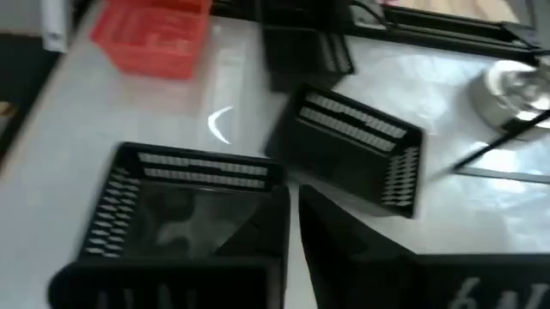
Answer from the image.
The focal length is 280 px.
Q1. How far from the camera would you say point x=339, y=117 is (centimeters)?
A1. It's about 32.7 cm away.

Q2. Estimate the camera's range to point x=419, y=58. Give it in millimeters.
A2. I'd estimate 431 mm.

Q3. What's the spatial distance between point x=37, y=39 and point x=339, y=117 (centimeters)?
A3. roughly 37.9 cm

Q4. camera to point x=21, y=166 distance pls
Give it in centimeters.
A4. Estimated at 26.8 cm.

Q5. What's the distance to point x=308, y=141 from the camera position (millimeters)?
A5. 332 mm, roughly.

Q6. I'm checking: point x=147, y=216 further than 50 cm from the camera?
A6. No.

